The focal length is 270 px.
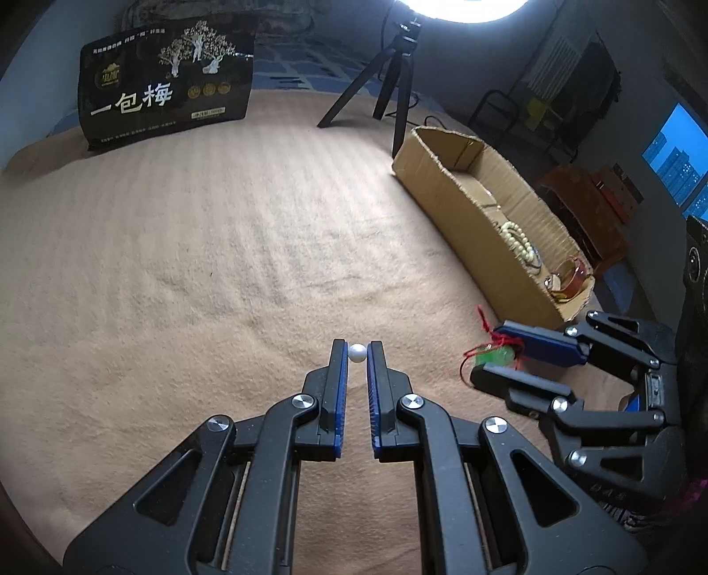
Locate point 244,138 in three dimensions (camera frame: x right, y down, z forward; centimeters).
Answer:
(-13.3, -16.9, 27.8)

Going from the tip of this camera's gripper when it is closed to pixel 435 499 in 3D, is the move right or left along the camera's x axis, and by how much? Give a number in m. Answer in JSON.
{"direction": "right", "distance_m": 0.018}

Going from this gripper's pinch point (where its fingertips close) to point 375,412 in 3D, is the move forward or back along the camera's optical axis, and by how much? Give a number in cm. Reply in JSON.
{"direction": "back", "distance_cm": 5.4}

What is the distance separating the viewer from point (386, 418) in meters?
0.075

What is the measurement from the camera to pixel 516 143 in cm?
182.9

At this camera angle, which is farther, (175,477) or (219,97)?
(219,97)

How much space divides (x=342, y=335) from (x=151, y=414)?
141 millimetres

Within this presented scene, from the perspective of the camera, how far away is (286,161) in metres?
0.274

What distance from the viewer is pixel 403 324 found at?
204 mm

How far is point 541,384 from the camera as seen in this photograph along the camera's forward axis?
0.312 feet

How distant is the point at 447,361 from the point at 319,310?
4.21 inches

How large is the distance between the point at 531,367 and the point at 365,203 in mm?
240

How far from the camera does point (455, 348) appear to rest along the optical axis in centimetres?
20.7

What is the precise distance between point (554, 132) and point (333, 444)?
2.655 meters

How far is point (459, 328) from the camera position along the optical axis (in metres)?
0.218

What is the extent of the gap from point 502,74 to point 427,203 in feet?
6.941

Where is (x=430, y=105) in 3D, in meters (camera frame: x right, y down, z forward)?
(0.206, -0.473, 0.612)

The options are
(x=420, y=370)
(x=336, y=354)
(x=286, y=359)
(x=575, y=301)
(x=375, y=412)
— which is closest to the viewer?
(x=375, y=412)

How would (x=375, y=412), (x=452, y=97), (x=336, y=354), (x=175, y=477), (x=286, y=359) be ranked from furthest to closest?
(x=452, y=97) > (x=286, y=359) > (x=336, y=354) > (x=375, y=412) > (x=175, y=477)

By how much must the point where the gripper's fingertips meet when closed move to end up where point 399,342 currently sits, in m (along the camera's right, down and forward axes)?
(0.034, 0.012, 0.064)

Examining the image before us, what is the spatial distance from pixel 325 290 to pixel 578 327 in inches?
6.85

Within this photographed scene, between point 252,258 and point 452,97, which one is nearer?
point 252,258

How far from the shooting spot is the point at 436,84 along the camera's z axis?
58.52 inches

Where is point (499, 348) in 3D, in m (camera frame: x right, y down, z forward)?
(0.078, 0.037, 0.128)

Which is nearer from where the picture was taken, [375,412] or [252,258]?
[375,412]

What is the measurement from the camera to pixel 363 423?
6.12 inches

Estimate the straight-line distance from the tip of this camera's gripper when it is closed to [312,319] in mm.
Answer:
62
